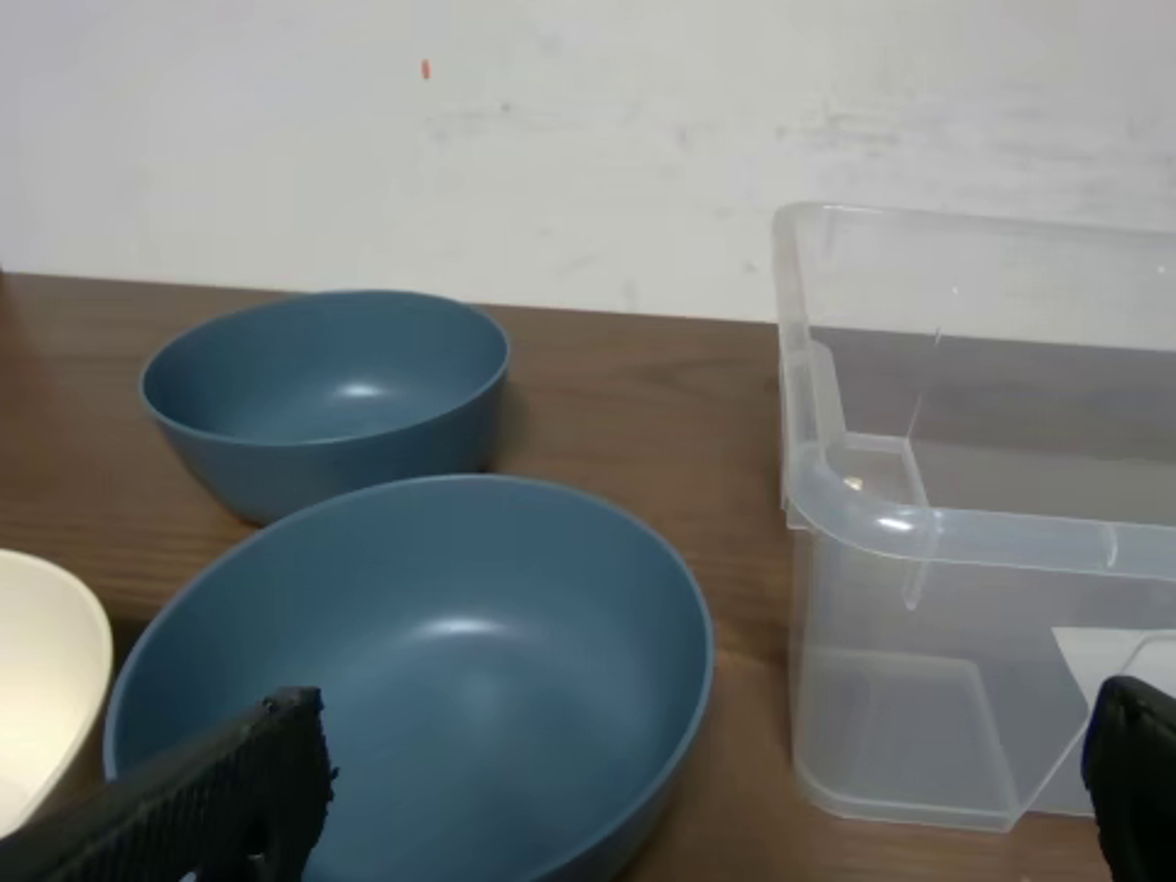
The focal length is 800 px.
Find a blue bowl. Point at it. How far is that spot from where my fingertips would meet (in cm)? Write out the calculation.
Where the fingertips would meet: at (684, 724), depth ≈ 9.5 cm
Blue bowl: at (324, 395), depth ≈ 46.1 cm
Forward = object depth - fingertip depth = 46.1 - 9.5 = 36.6 cm
Right of the fingertips ≈ -21.3 cm
Down from the fingertips ≈ -6.1 cm
Distance = √(forward² + right² + down²) = √(36.6² + (-21.3)² + (-6.1)²) = 42.8 cm
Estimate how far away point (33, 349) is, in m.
0.513
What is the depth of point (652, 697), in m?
0.278
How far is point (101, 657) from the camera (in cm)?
22.8
